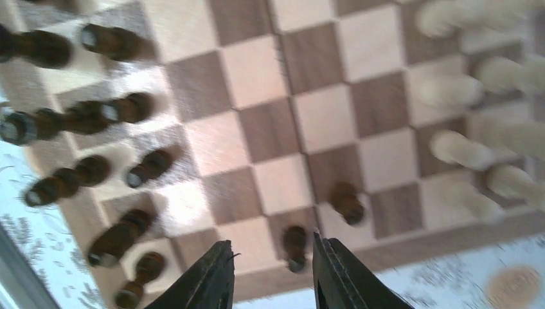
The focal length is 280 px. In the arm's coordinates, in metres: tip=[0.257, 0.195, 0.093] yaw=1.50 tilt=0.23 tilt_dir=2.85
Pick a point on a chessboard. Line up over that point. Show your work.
Chessboard: pixel (281, 80)
Spot straight below the gripper: (275, 194)
Error right in the picture ≈ 0.004 m
Error up in the picture ≈ 0.061 m
Picture right, in the arm's axes = (cos(yaw), sin(yaw)) = (cos(1.50), sin(1.50)) = (0.071, 0.997)
Picture up, in the arm's axes = (-sin(yaw), cos(yaw)) = (-0.997, 0.071)
Move = error right * picture right + error up * picture up = 0.004 * (0.071, 0.997) + 0.061 * (-0.997, 0.071) = (-0.061, 0.008) m
Goal = tip + move = (0.257, 0.195) + (-0.061, 0.008) = (0.196, 0.203) m
Distance to move = sqrt((-0.061)^2 + 0.008^2) = 0.062 m
Lined up before the move (within 0.02 m)? 0.062 >= 0.02, so no
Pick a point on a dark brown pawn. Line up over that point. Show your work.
Dark brown pawn: pixel (114, 42)
Spot straight below the gripper: (275, 194)
Error right in the picture ≈ -0.070 m
Error up in the picture ≈ 0.079 m
Picture right, in the arm's axes = (cos(yaw), sin(yaw)) = (cos(1.50), sin(1.50)) = (0.071, 0.997)
Picture up, in the arm's axes = (-sin(yaw), cos(yaw)) = (-0.997, 0.071)
Move = error right * picture right + error up * picture up = -0.070 * (0.071, 0.997) + 0.079 * (-0.997, 0.071) = (-0.084, -0.064) m
Goal = tip + move = (0.257, 0.195) + (-0.084, -0.064) = (0.173, 0.131) m
Distance to move = sqrt((-0.084)^2 + (-0.064)^2) = 0.106 m
Lined up before the move (within 0.02 m)? 0.106 >= 0.02, so no
